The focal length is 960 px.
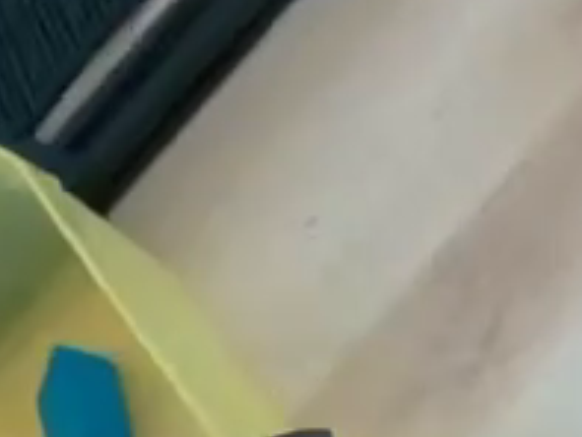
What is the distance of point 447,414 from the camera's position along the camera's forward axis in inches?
10.05

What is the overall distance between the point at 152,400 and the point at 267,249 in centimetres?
5.7

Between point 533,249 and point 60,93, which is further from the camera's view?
point 60,93

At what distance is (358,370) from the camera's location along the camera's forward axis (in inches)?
10.61

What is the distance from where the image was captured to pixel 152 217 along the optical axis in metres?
0.313

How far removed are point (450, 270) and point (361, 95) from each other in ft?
0.206

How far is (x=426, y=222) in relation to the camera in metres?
0.274

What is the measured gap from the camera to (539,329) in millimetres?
252

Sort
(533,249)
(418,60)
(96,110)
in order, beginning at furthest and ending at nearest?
(96,110) → (418,60) → (533,249)

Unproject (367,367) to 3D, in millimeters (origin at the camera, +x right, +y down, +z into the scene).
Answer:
(22, 42, 269)

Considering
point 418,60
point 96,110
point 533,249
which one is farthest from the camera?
point 96,110

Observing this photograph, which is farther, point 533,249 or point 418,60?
point 418,60

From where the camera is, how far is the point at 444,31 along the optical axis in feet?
0.951

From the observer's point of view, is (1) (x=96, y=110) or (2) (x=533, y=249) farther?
(1) (x=96, y=110)

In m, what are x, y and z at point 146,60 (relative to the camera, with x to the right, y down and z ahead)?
(-0.044, -0.049, 0.316)

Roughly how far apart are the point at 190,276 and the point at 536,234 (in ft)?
0.352

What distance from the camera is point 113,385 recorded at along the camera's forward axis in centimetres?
29.8

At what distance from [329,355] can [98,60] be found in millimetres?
124

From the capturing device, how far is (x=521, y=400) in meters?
0.248

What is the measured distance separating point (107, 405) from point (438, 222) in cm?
11.4

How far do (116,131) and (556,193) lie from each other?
0.139 metres

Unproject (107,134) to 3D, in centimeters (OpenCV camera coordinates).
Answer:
(-5.6, -2.6, 31.4)

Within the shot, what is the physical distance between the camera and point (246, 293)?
0.957ft
